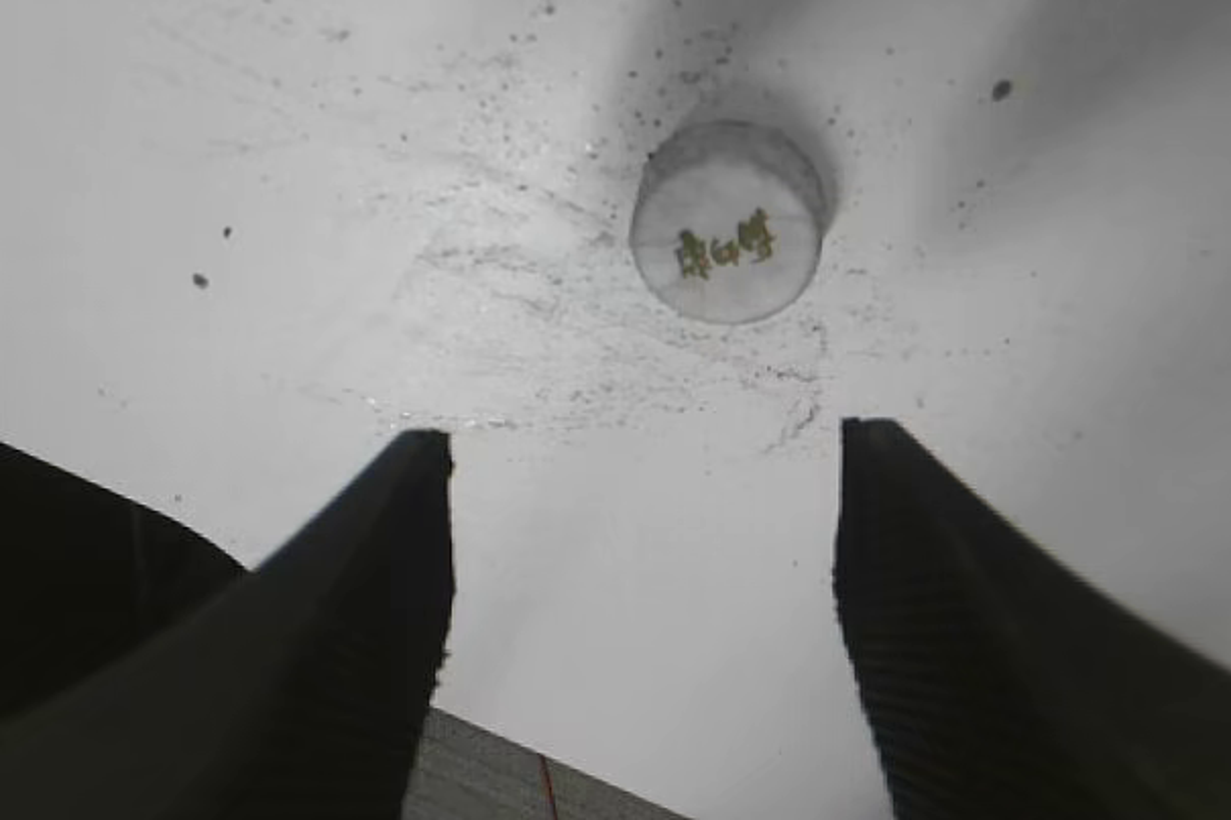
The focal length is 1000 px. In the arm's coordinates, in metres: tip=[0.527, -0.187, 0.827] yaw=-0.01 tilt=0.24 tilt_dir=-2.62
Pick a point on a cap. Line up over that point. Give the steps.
Cap: pixel (725, 222)
Spot straight below the gripper: (695, 323)
Offset right in the picture: about 0.004 m
Offset up in the picture: about 0.018 m
Picture right, in the arm's axes = (cos(yaw), sin(yaw)) = (cos(-0.01), sin(-0.01)) = (1.000, -0.010)
Picture up, in the arm's axes = (-sin(yaw), cos(yaw)) = (0.010, 1.000)
Move = offset right * picture right + offset up * picture up = 0.004 * (1.000, -0.010) + 0.018 * (0.010, 1.000) = (0.004, 0.018) m
Target = tip + move = (0.527, -0.187) + (0.004, 0.018) = (0.531, -0.169) m
Distance to move = sqrt(0.004^2 + 0.018^2) = 0.018 m
Lined up to begin with (within 0.02 m)? 0.018 < 0.02, so yes
